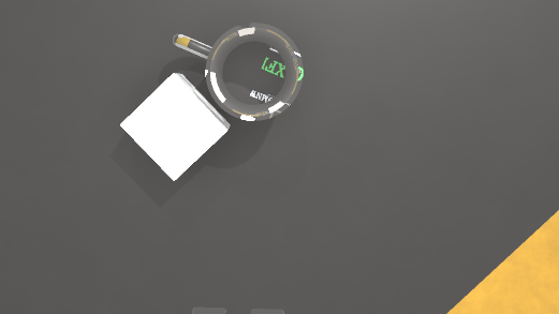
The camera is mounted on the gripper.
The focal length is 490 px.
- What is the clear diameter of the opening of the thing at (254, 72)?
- Around 3 in.
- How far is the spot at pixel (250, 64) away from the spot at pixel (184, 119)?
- Around 3 in.
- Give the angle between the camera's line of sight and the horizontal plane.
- Around 80 degrees.
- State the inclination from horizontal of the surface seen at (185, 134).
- Around 0 degrees.
